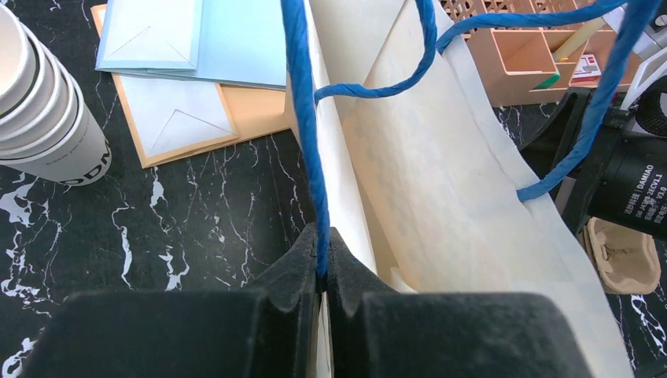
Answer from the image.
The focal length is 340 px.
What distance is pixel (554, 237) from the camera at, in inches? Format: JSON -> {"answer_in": 6.9}
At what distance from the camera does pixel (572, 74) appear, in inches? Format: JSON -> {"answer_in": 19.4}
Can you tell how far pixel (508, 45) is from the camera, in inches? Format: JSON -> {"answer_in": 18.1}
